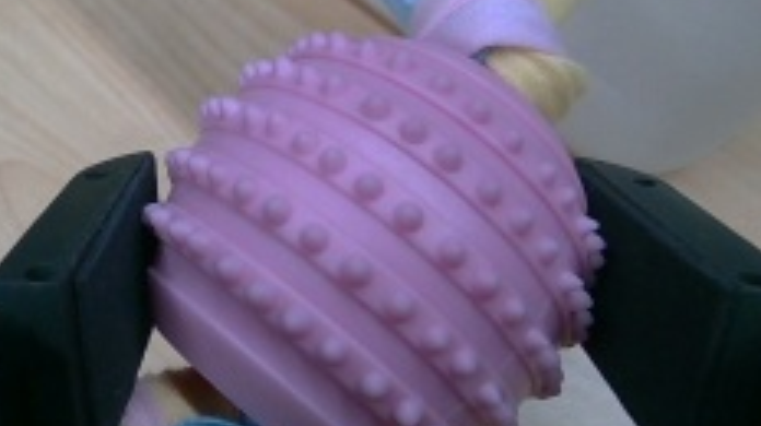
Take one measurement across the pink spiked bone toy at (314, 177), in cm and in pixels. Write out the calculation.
Physical size ≈ 4.9 cm
Opposite edges: (170, 171), (583, 190)
Apparent size = √((583 − 170)² + (190 − 171)²) = 413 px
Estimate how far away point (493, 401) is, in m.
0.076
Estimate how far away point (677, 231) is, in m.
0.079
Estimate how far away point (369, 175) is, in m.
0.075
